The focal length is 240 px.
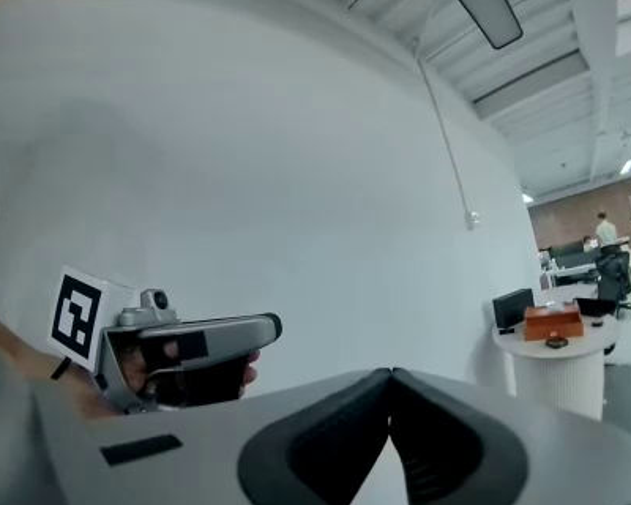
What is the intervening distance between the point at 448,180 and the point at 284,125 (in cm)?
86.3

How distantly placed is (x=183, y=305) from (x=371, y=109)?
0.90m

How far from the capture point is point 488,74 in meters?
1.34

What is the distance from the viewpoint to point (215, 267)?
482 millimetres

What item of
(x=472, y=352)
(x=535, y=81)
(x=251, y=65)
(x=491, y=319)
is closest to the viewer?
(x=251, y=65)

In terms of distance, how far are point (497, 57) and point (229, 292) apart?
2242 millimetres

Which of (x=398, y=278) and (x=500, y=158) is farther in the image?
(x=500, y=158)

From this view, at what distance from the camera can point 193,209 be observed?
0.48 meters

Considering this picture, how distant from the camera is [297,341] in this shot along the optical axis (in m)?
0.53

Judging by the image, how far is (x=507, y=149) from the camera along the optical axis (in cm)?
214.6

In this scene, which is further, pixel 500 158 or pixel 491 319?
pixel 500 158

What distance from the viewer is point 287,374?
19.46 inches

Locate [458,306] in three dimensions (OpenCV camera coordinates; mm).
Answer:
(589, 236, 862)

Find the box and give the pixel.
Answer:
[551, 322]

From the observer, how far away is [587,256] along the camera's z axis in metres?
2.30

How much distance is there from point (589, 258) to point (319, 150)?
4737mm

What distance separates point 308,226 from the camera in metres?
0.60

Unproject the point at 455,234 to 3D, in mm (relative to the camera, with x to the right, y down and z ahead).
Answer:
(636, -88, 966)
